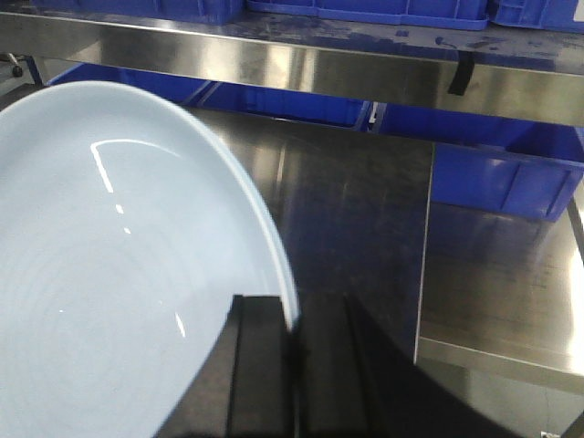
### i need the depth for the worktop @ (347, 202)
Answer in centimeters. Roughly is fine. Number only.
47

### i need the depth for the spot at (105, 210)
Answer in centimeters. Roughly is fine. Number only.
17

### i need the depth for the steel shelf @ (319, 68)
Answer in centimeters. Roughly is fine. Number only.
55

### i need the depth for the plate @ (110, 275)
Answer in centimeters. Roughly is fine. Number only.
17

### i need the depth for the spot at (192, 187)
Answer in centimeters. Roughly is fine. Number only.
15

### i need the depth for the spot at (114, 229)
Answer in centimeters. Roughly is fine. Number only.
17

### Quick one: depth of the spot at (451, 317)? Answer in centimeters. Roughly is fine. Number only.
88

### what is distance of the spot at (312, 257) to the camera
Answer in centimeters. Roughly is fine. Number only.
40

